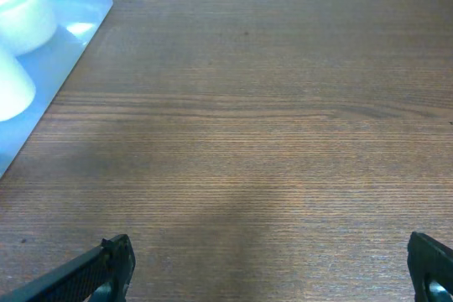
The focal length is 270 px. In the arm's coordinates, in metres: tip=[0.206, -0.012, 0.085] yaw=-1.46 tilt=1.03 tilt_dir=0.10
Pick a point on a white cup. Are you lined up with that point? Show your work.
White cup: pixel (16, 83)
Where the gripper would land if lowered straight down: (261, 289)
Offset right in the picture: about -0.215 m
Offset up in the picture: about 0.151 m
Picture right, in the arm's axes = (cos(yaw), sin(yaw)) = (cos(-1.46), sin(-1.46)) = (0.111, -0.994)
Picture up, in the arm's axes = (-sin(yaw), cos(yaw)) = (0.994, 0.111)
Move = offset right * picture right + offset up * picture up = -0.215 * (0.111, -0.994) + 0.151 * (0.994, 0.111) = (0.126, 0.230) m
New position = tip + move = (0.206, -0.012) + (0.126, 0.230) = (0.332, 0.218) m
Length of the move = sqrt(0.126^2 + 0.230^2) = 0.262 m
Lined up (within 0.02 m)? 0.262 >= 0.02, so no
